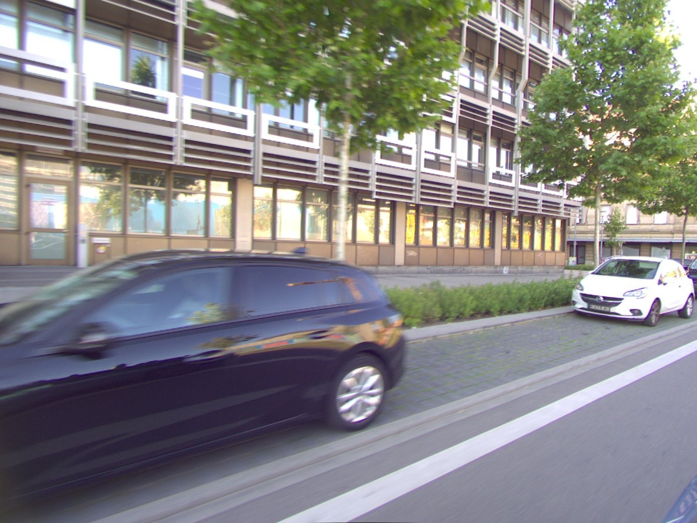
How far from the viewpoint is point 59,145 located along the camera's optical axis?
1165cm

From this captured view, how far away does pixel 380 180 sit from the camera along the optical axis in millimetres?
19115

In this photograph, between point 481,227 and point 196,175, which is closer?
point 196,175

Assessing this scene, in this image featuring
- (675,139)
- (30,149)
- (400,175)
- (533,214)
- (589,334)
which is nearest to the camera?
(589,334)

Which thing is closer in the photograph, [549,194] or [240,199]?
[240,199]

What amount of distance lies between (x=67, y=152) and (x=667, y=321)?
53.0 ft

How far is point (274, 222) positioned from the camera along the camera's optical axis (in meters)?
16.4

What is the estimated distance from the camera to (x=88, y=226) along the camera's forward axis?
43.1 feet

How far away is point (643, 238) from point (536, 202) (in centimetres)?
3022

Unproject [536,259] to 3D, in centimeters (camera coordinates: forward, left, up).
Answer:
(2635, -1166, 10)

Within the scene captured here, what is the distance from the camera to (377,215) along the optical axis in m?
19.2

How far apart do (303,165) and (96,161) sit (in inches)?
271

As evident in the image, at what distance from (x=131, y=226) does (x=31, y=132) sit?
3.53m

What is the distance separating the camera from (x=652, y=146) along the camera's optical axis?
11.8m

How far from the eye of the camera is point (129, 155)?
12.5 m

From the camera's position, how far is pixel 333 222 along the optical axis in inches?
718

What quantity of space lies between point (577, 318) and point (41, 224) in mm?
14262

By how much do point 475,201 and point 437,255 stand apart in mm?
3216

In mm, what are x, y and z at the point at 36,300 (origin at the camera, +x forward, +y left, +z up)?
(2833, 1974, -240)

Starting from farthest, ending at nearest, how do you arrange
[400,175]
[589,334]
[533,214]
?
[533,214]
[400,175]
[589,334]

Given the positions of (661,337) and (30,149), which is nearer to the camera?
(661,337)

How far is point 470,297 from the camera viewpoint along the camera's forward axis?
29.1 feet

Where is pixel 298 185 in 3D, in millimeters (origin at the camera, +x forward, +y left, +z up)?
(17001, 1961, 2867)
